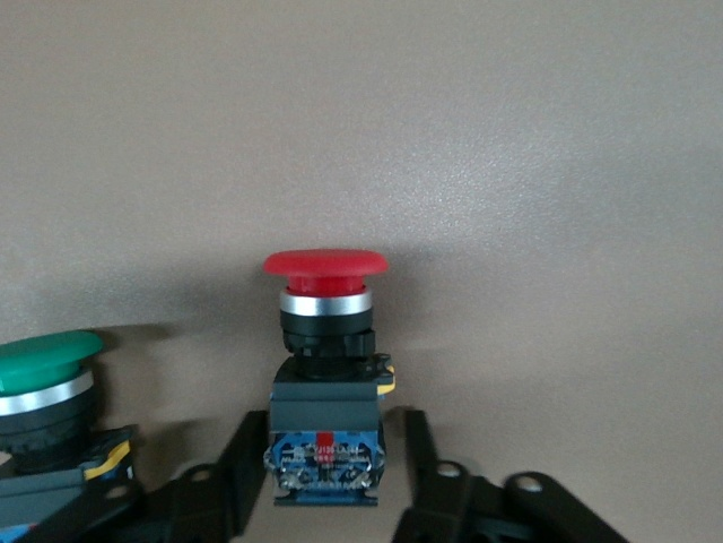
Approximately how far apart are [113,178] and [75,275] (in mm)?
39

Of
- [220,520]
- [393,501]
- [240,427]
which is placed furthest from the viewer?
[393,501]

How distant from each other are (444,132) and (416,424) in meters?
0.103

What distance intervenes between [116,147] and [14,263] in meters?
0.059

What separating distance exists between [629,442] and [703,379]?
0.036 meters

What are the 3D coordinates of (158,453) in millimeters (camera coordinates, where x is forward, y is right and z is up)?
(167, -79, -69)

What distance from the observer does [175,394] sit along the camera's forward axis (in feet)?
0.542

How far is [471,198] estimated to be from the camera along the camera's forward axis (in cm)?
16.0

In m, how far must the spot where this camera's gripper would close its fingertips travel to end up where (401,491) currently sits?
0.035

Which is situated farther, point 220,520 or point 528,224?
point 528,224

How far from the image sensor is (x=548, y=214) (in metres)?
0.160

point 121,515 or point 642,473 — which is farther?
point 642,473

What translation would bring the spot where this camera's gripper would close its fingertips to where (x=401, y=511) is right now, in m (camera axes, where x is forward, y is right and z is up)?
(0.003, 0.025, -0.032)

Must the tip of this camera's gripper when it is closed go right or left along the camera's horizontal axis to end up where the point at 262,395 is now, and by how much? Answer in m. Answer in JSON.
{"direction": "left", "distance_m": 0.028}

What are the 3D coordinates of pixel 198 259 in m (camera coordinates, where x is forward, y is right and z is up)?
(0.162, -0.062, 0.005)

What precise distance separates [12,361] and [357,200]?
12.4 centimetres

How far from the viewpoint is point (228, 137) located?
0.160 m

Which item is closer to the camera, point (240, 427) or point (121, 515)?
point (121, 515)

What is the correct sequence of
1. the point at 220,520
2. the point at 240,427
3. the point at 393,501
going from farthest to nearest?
1. the point at 393,501
2. the point at 240,427
3. the point at 220,520

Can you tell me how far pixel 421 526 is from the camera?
0.285 ft

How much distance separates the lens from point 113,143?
0.526 feet

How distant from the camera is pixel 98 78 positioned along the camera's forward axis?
0.159 meters

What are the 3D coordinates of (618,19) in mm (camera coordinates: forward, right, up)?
(155, 91, 91)

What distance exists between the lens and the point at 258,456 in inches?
5.65

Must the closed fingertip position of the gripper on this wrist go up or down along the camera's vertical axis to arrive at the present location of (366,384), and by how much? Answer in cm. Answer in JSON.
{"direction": "up", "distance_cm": 2.5}

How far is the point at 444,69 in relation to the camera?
0.157 meters

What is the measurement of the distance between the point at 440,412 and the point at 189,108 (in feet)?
0.479
